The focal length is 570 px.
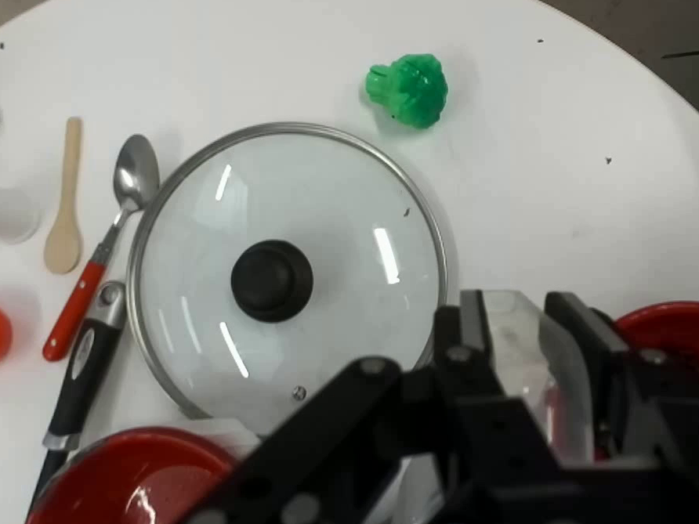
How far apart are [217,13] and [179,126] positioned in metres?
0.098

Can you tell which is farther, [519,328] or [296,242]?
[296,242]

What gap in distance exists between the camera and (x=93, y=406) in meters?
0.477

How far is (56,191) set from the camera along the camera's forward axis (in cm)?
50.4

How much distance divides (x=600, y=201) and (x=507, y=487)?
0.376 metres

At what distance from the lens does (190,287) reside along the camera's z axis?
468 mm

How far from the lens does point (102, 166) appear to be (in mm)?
497

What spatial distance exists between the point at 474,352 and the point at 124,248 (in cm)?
41.7

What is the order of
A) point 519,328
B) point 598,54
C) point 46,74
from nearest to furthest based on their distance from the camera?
point 519,328 < point 598,54 < point 46,74

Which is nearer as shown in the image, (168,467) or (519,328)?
(519,328)

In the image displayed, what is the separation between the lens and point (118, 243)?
0.487 m

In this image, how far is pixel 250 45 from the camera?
478mm

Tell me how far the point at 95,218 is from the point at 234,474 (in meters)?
0.447

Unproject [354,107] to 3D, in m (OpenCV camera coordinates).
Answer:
(0.005, -0.122, 0.455)

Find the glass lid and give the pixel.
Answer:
(348, 211)

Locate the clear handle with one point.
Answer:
(515,352)

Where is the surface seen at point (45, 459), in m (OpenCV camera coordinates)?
(-0.227, 0.149, 0.459)

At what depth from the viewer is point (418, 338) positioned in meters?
0.426

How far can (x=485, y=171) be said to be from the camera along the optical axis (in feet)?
1.411
